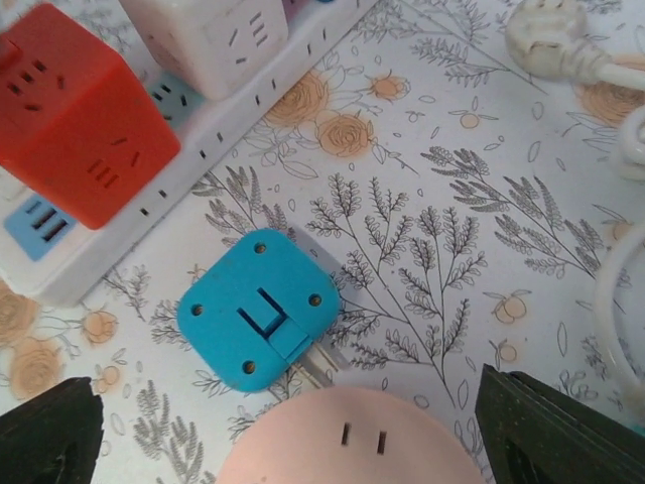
Work out how far the spot at <362, 238> is from the camera's viewpoint.
A: 21 cm
B: 46 cm
C: 10 cm
A
Work out how far the spot at <285, 183> is from the camera's viewpoint.
A: 14 cm
B: 23 cm
C: 5 cm
D: 9 cm
B
Work out how far the spot at <633, 51> is from the camera's viewpoint.
A: 35 cm
B: 52 cm
C: 16 cm
D: 24 cm
D
Work out how far the spot at <349, 392> is from the camera's viewpoint.
A: 2 cm
B: 16 cm
C: 8 cm
D: 4 cm
B
Work out how far the spot at <30, 82> is from the camera's viewpoint.
A: 23 cm
B: 15 cm
B
